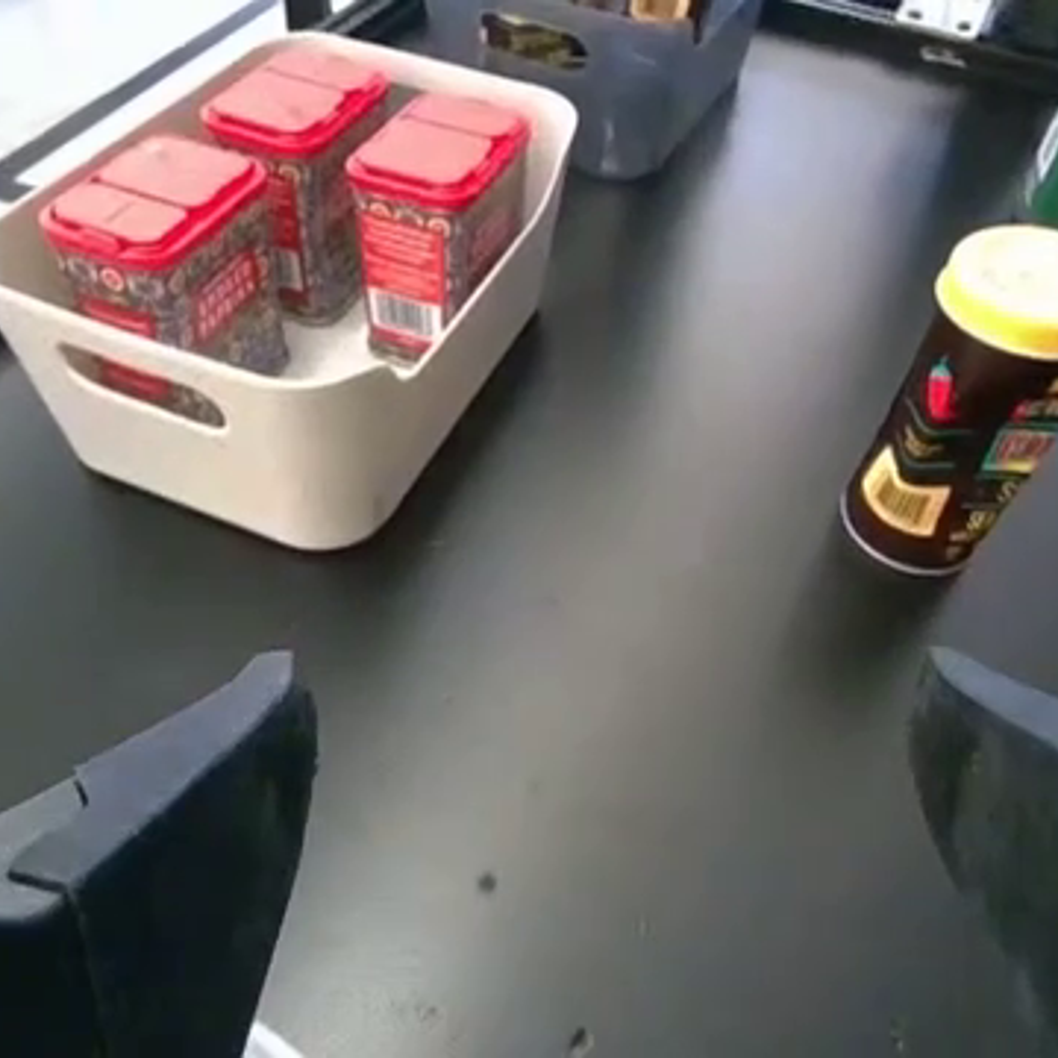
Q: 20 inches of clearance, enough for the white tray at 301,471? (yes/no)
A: Yes.
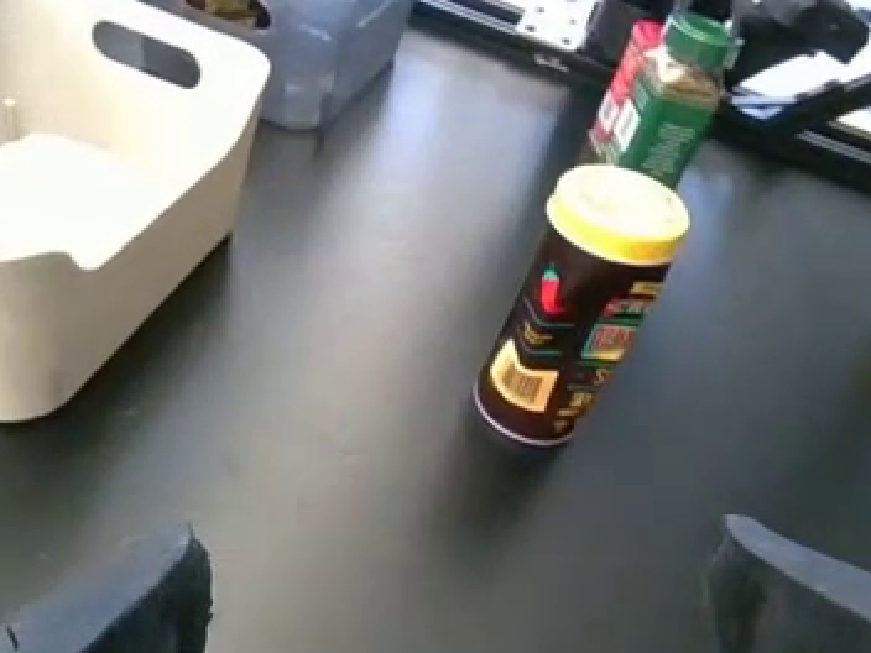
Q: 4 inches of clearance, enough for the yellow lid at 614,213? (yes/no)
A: Yes.
